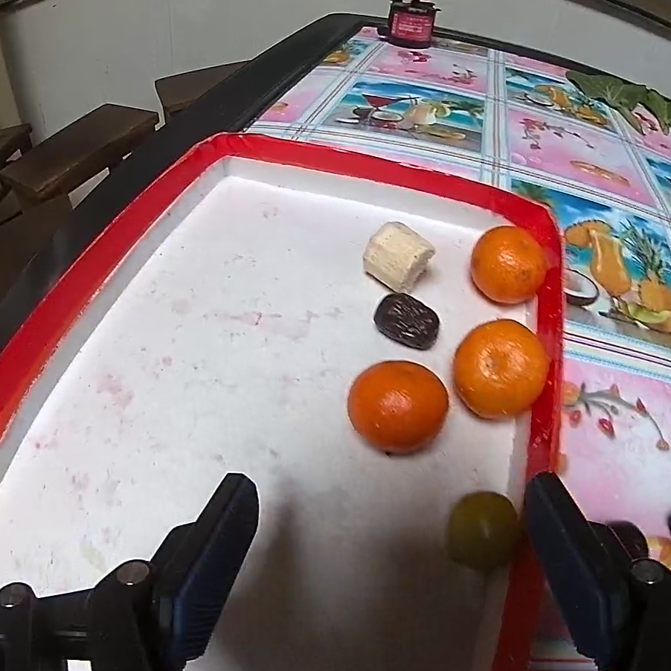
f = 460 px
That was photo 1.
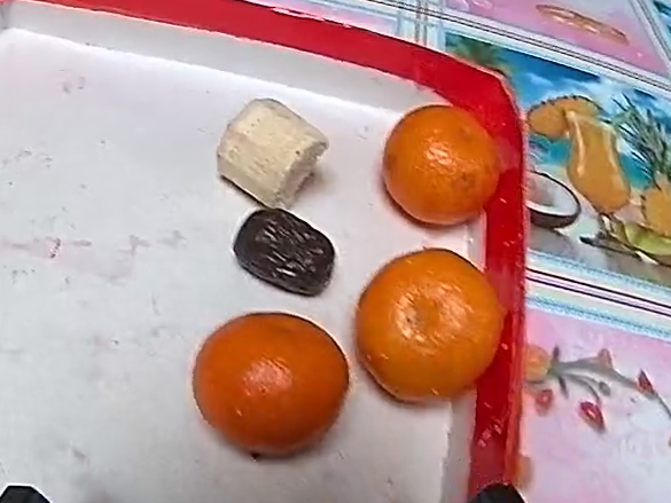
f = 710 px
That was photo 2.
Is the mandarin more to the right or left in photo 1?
Right.

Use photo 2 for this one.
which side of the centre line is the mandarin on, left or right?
Right.

